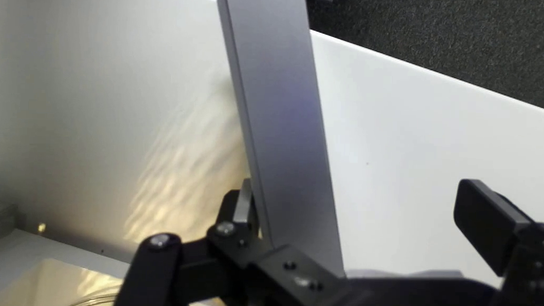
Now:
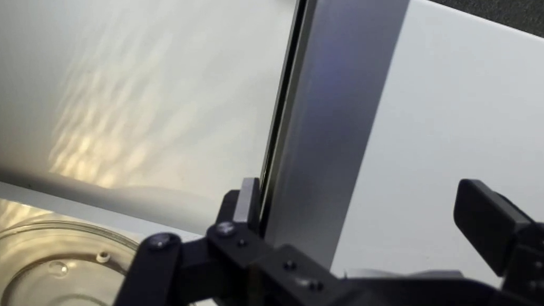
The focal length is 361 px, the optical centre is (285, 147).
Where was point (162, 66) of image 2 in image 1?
[242, 143]
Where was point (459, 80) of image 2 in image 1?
[528, 165]
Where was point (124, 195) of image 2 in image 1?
hidden
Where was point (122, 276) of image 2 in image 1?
out of view
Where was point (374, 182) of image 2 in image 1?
[439, 258]
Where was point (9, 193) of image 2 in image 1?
[88, 261]
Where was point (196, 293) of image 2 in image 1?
on the gripper
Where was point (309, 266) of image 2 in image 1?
on the gripper
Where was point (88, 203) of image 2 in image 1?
hidden
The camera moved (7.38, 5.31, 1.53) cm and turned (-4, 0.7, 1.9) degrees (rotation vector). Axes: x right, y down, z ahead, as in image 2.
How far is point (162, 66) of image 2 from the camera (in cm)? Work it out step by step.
In image 1: (242, 143)
Lens distortion: small
With the camera's turn undone = (242, 143) rotated by (4, -0.7, -1.9) degrees = (237, 119)
Disparity in x = 237 - 162 = 75 px
Pixels from centre = 237 - 285 = -48 px
Depth = (focal length * move right - pixels from centre * move ahead) / disparity = (361 * 7.38 - (-48) * 1.53) / 75 = (2664.18 - (-73.44)) / 75 = 2737.62 / 75 = 36.5 cm
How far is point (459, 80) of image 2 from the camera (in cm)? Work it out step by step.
In image 1: (528, 165)
Lens distortion: small
With the camera's turn undone = (528, 165) rotated by (4, -0.7, -1.9) degrees = (522, 132)
Disparity in x = 522 - 459 = 63 px
Pixels from centre = 522 - 285 = 237 px
Depth = (focal length * move right - pixels from centre * move ahead) / disparity = (361 * 7.38 - 237 * 1.53) / 63 = (2664.18 - 362.61) / 63 = 2301.57 / 63 = 36.5 cm
